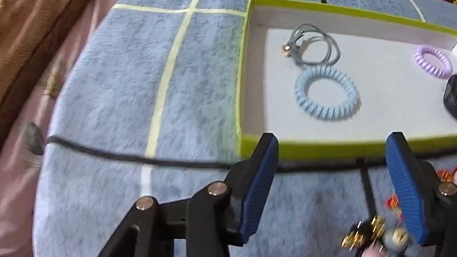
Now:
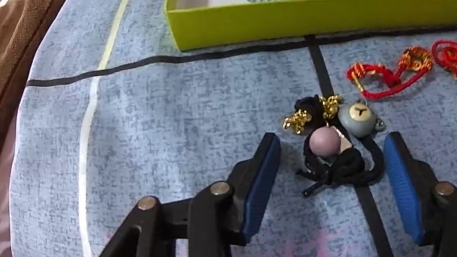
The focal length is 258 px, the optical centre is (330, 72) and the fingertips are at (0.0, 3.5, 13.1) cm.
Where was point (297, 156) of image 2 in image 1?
out of view
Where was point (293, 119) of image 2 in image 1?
[349, 239]
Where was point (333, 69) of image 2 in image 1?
[377, 194]
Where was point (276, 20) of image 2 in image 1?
[334, 147]
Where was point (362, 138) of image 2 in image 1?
[397, 254]
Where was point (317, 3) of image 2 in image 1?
[371, 139]
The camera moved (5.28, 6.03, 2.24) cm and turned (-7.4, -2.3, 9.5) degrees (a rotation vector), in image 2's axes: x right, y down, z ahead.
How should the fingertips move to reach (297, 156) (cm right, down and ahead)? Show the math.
In image 1: out of view, so can't triangulate
Depth ≈ 12.2 cm
Right of the camera ≈ -1.6 cm
Down from the camera ≈ 4.2 cm
From the fingertips = (right, down, depth) - fingertips = (-1.6, 4.2, 12.2) - (0.0, 3.5, 13.1) = (-1.6, 0.7, -0.9) cm
Would closing now pinch that exact spot? yes
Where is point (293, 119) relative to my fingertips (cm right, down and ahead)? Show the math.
In image 1: (349, 239)
Lens distortion: too large to triangulate
Depth ≈ 12.7 cm
Right of the camera = (x - centre x) * depth / focal length = (293 - 330) * 12.7 / 258 = -1.8 cm
Down from the camera = (y - centre y) * depth / focal length = (119 - 72) * 12.7 / 258 = 2.3 cm
From the fingertips = (right, down, depth) - fingertips = (-1.8, 2.3, 12.7) - (0.0, 3.5, 13.1) = (-1.8, -1.2, -0.4) cm
Would closing now pinch that exact spot? maybe
